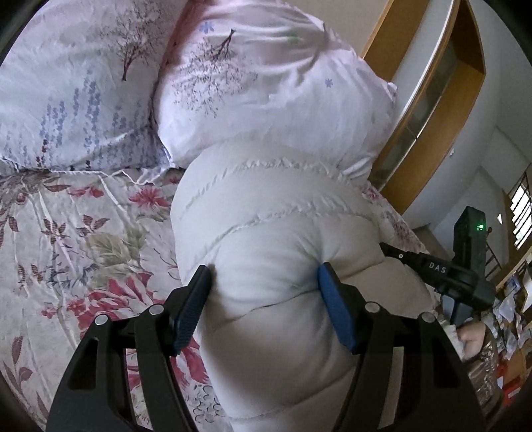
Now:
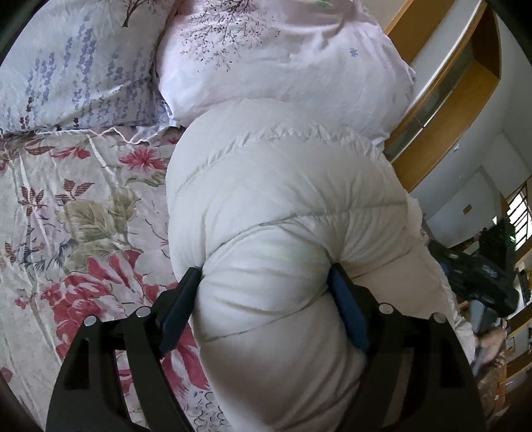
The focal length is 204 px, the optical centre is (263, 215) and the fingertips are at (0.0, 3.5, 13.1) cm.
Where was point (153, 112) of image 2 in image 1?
[154, 154]
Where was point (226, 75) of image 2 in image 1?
[214, 121]
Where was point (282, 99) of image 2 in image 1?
[265, 137]
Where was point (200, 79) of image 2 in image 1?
[193, 126]
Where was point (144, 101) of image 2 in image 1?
[146, 145]
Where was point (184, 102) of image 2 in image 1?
[181, 147]
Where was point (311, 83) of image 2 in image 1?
[291, 119]
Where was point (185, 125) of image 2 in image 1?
[183, 166]
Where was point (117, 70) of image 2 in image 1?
[121, 120]
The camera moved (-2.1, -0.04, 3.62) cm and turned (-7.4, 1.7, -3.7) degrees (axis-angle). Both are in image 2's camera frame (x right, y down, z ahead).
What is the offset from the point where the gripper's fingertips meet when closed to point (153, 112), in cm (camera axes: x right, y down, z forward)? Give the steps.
Match in image 1: (154, 154)
Lens distortion: too large to triangulate
Estimated depth: about 20.8 cm
Right of the camera: about -14.1 cm
Down from the camera: about -13.2 cm
Offset = (right, down, depth) - fingertips = (-14.1, -13.2, 20.8) - (0.0, 3.5, 13.1) = (-14.1, -16.7, 7.7) cm
Between the fingers? no
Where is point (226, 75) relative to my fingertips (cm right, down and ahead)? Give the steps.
Match in image 1: (214, 121)
Lens distortion: too large to triangulate
Estimated depth: about 18.7 cm
Right of the camera: about -4.1 cm
Down from the camera: about -15.7 cm
Offset = (right, down, depth) - fingertips = (-4.1, -15.7, 18.7) - (0.0, 3.5, 13.1) = (-4.1, -19.2, 5.6) cm
Between the fingers? no
